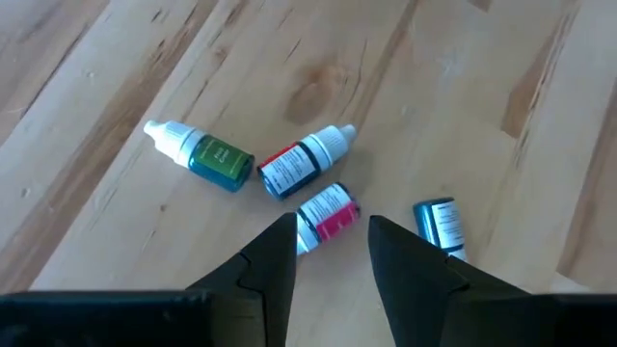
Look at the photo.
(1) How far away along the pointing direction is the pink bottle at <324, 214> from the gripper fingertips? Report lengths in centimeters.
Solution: 2.3 cm
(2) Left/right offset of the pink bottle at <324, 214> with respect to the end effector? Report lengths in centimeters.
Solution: left: 0.4 cm
